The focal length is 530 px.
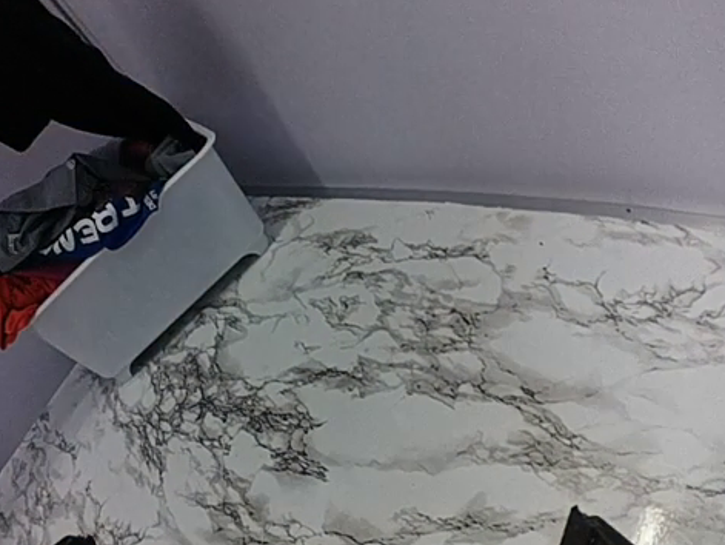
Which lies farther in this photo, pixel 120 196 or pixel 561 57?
pixel 120 196

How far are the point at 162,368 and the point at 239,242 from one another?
190mm

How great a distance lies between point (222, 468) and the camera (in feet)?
1.56

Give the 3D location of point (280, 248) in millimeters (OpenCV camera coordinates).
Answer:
(-105, -31, 683)

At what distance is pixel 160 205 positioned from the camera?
0.57 metres

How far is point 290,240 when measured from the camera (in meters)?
0.69

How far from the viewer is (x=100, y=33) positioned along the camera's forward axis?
728 mm

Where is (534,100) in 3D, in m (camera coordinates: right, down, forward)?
(0.157, -0.155, 0.448)

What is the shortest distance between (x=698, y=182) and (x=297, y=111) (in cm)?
46.9

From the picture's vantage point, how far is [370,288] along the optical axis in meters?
0.55

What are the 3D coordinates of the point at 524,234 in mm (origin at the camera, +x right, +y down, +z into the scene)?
(157, -37, 500)

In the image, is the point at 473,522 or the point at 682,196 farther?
the point at 682,196

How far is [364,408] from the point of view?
45.1 cm

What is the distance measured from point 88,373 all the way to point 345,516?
1.745ft

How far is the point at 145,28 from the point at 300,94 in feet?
0.88

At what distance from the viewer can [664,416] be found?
322 millimetres

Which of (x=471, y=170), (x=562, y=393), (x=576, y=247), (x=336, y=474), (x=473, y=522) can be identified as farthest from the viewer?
(x=471, y=170)

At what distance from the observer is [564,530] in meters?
0.30

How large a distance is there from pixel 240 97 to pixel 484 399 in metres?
0.52

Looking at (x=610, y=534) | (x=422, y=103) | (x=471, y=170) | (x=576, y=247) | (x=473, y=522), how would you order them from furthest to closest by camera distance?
1. (x=471, y=170)
2. (x=422, y=103)
3. (x=576, y=247)
4. (x=473, y=522)
5. (x=610, y=534)

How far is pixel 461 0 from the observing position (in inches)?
15.96

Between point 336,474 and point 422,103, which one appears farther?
point 422,103

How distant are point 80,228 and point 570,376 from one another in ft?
1.65
